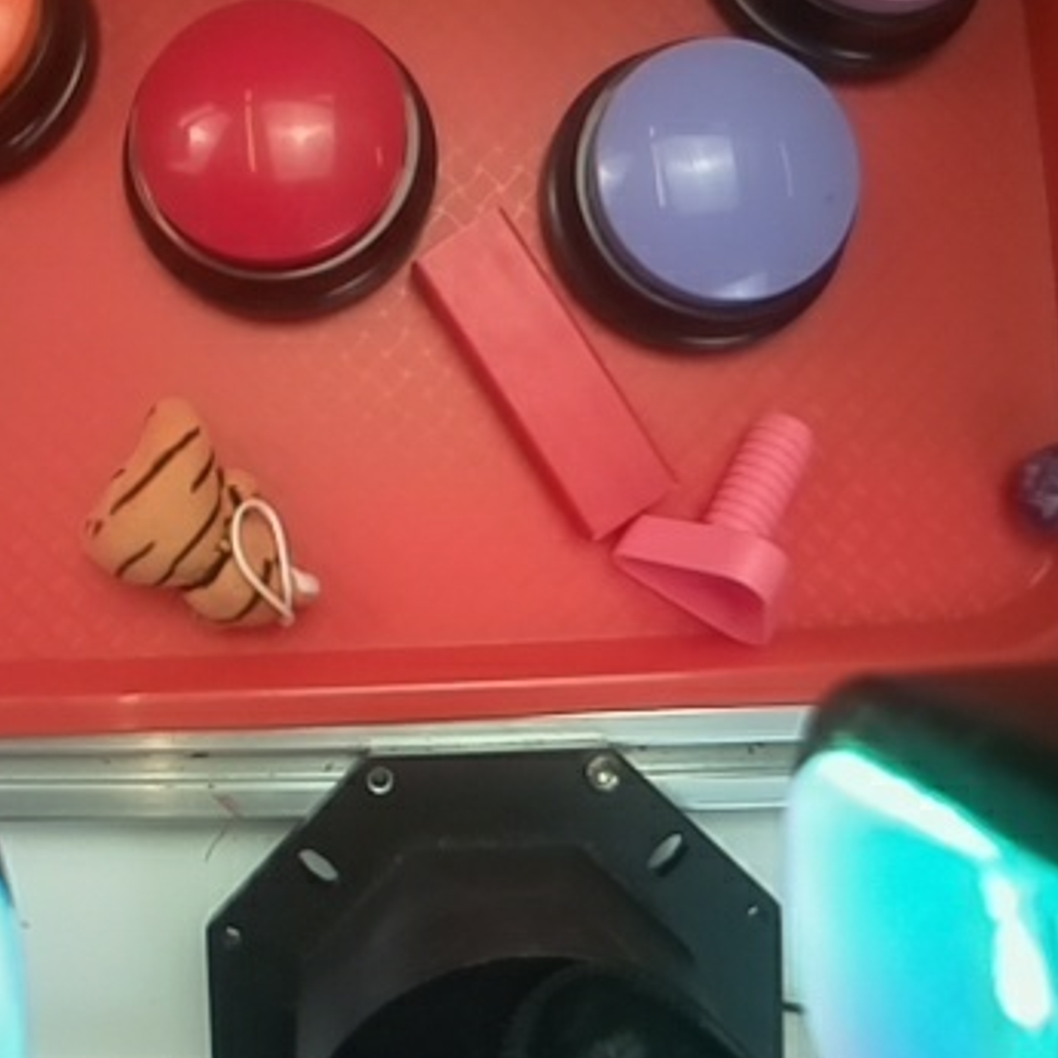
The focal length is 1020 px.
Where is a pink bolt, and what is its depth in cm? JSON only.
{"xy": [722, 565], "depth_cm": 25.5}
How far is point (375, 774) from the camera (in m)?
0.279
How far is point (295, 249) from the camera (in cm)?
27.6
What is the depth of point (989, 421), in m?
0.298
